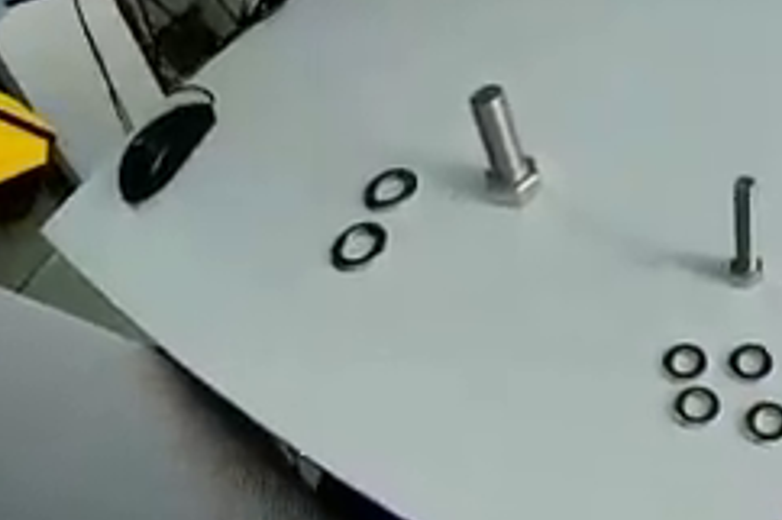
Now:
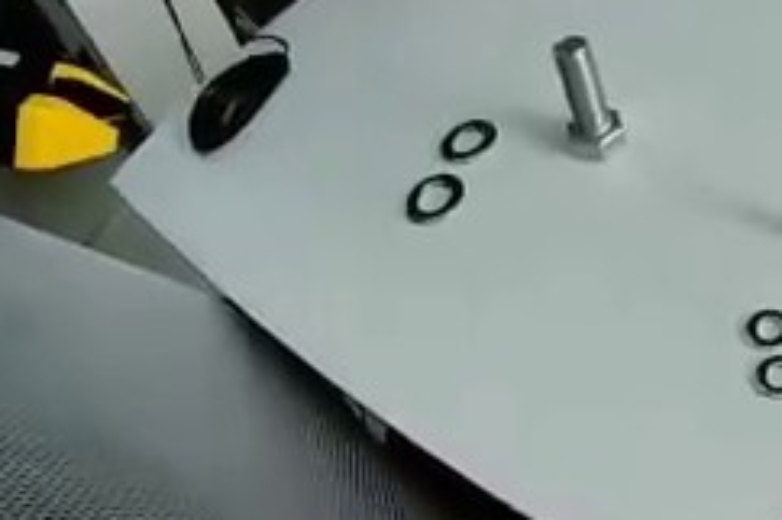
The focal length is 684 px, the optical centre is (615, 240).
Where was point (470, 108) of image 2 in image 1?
[391, 157]
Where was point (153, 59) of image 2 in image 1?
[81, 107]
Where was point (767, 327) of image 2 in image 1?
[683, 361]
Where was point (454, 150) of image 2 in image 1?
[376, 198]
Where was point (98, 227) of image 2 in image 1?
[29, 275]
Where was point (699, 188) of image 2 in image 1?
[613, 231]
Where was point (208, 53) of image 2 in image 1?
[135, 102]
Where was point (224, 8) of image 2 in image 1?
[149, 57]
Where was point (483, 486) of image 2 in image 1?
out of view
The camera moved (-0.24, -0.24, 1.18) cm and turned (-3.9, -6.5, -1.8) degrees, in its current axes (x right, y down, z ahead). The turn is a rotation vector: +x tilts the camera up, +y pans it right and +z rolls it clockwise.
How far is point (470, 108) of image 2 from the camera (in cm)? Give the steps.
Same point in image 1: (391, 157)
Lens distortion: too large to triangulate
Estimated depth ≈ 42.9 cm
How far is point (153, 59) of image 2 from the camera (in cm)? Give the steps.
Same point in image 1: (81, 107)
Lens distortion: too large to triangulate
Estimated depth ≈ 171.7 cm
